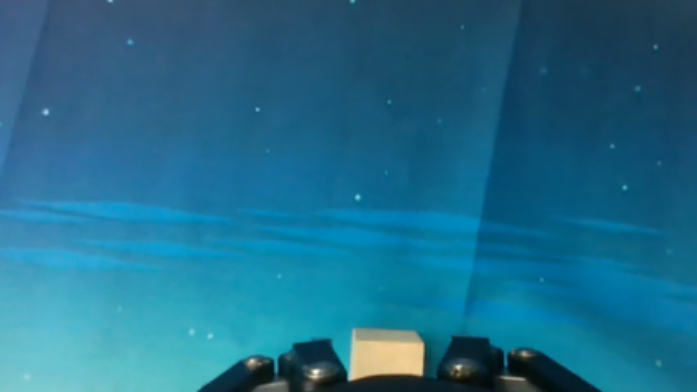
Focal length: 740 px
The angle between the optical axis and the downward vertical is 2°.
